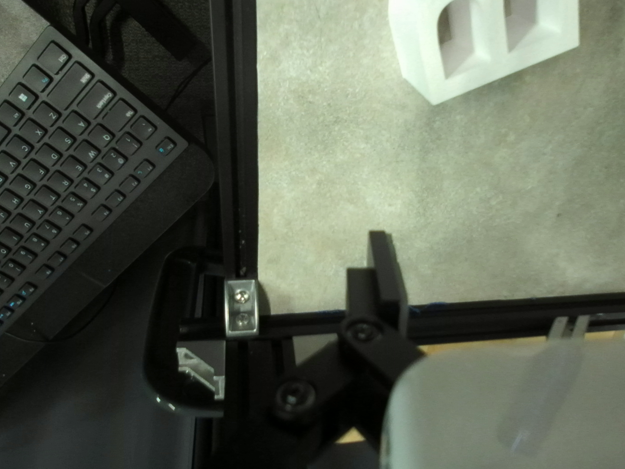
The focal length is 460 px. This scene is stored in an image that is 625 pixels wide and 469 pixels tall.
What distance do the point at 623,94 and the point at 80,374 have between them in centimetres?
79.5

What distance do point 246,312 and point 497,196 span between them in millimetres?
165

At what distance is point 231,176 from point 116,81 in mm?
180

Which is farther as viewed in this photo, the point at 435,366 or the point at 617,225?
the point at 617,225

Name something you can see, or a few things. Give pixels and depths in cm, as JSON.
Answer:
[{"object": "black keyboard", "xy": [37, 174], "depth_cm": 39.2}]

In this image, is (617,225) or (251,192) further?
(617,225)

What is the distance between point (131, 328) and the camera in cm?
81.0

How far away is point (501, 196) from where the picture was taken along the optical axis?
274 mm

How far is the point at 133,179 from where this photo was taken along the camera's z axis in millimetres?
404

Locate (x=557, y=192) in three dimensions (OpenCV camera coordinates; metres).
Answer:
(0.148, -0.025, 0.278)

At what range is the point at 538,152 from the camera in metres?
0.26

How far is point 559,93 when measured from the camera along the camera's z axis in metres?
0.24

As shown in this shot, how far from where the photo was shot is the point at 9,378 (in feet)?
1.77

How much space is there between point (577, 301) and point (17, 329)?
520mm

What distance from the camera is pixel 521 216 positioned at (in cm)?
28.4

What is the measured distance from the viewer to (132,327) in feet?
2.66

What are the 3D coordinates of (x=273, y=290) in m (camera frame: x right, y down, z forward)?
(-0.024, 0.035, 0.289)

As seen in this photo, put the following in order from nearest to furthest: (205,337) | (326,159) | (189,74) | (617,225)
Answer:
(326,159)
(205,337)
(617,225)
(189,74)
